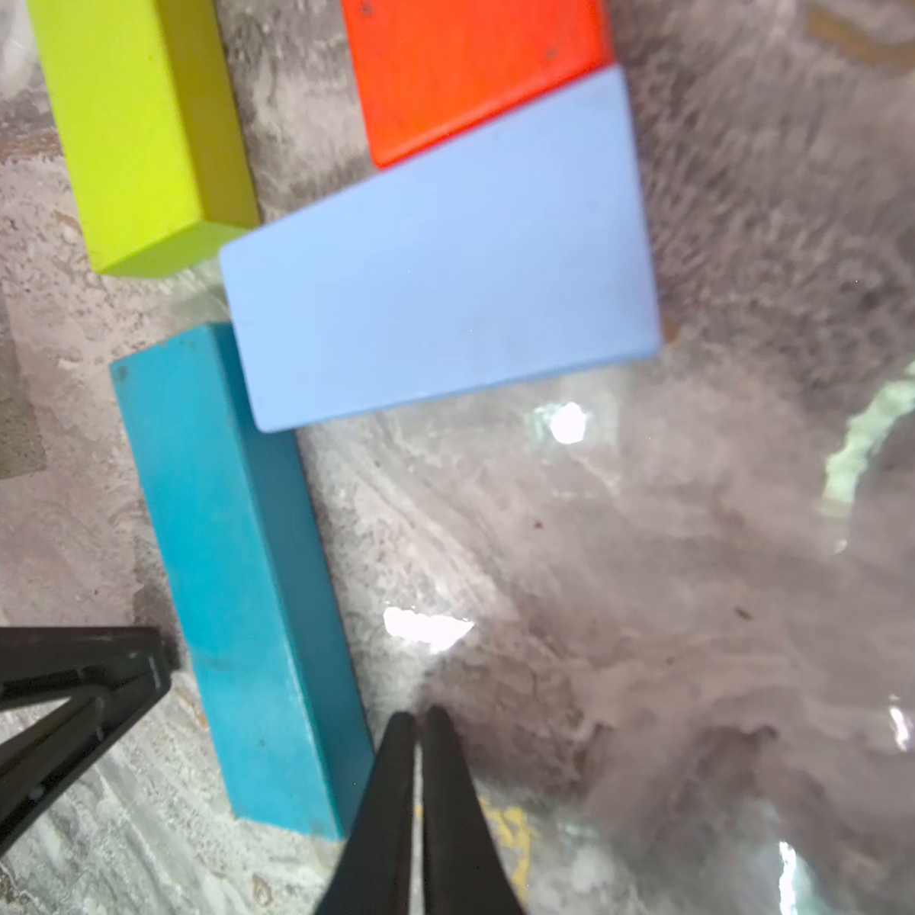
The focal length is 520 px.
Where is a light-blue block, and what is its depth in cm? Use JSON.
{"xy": [222, 478], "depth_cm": 9.0}
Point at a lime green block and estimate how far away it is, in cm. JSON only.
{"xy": [135, 71], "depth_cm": 8.2}
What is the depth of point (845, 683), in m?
0.066
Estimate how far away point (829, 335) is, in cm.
6.1
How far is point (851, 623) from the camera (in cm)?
6.5
